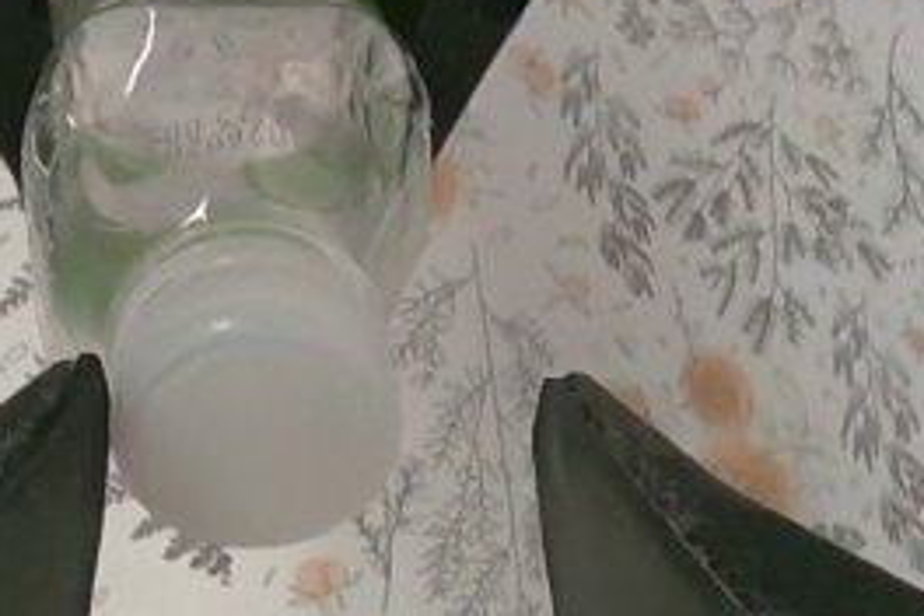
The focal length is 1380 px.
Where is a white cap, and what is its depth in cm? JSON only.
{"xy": [253, 379], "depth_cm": 14.6}
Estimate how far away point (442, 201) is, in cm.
51.2
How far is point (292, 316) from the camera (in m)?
0.146
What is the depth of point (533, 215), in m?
0.520
